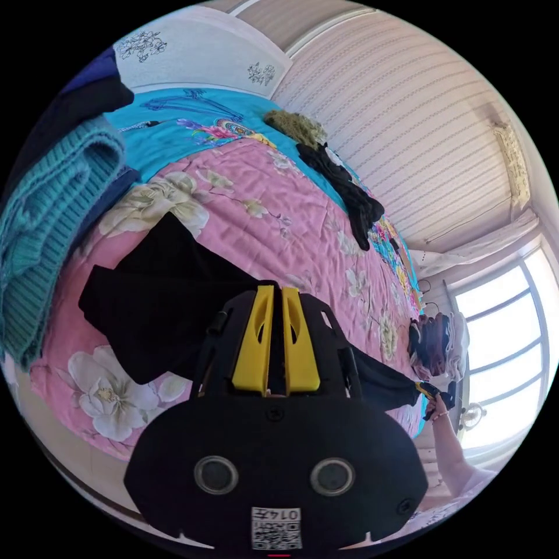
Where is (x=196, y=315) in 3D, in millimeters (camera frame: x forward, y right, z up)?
(173, -99, -34)

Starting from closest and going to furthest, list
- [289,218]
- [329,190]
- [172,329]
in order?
[172,329], [289,218], [329,190]

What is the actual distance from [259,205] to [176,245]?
20.1cm

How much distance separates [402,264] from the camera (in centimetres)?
107.9

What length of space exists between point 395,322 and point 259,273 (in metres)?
0.639

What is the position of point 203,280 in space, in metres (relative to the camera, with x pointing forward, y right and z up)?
(0.188, -0.096, 0.006)

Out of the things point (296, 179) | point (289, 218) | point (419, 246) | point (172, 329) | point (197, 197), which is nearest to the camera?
point (172, 329)

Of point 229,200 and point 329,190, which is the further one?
point 329,190

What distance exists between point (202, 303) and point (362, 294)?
44.9 cm

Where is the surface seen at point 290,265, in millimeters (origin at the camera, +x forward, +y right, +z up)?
(306, 16, 38)

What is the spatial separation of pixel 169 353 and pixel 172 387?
1.54 inches

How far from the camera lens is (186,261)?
17.9 cm

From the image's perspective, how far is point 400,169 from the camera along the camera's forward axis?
1.120 metres

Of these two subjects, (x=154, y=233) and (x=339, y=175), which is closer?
(x=154, y=233)

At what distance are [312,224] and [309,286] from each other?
0.193 metres

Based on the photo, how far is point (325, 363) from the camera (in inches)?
2.70

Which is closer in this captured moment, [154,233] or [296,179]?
[154,233]

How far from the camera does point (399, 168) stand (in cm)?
112.4

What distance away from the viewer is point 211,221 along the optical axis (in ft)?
0.782

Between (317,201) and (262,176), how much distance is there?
0.201m

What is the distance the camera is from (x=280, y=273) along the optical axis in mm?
282

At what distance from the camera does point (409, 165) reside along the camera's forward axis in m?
1.050

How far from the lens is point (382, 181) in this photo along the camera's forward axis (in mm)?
1313
